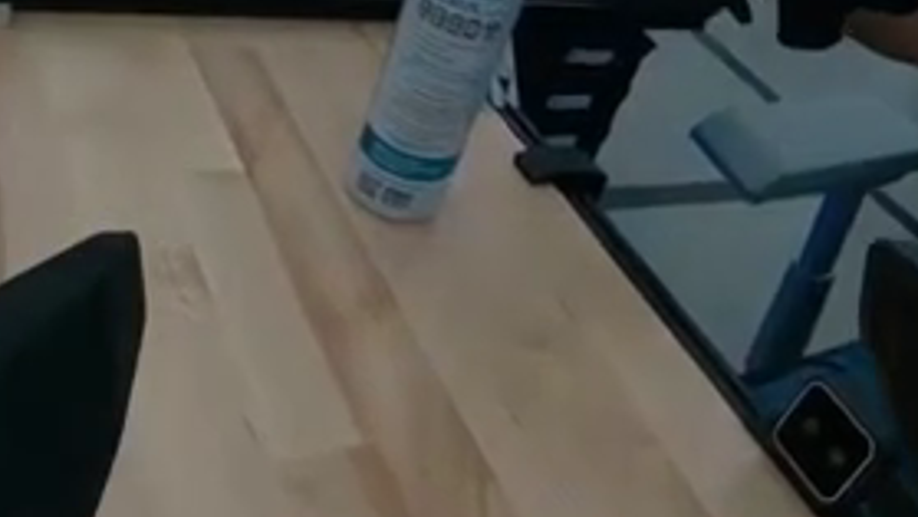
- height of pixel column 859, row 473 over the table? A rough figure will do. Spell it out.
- Thirty-seven millimetres.
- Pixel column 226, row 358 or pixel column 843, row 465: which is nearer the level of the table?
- Pixel column 226, row 358.
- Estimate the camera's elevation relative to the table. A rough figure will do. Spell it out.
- Three hundred sixty-three millimetres.
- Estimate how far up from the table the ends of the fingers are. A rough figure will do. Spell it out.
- Two hundred ninety-four millimetres.
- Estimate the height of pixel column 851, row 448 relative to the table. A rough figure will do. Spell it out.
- Forty-two millimetres.
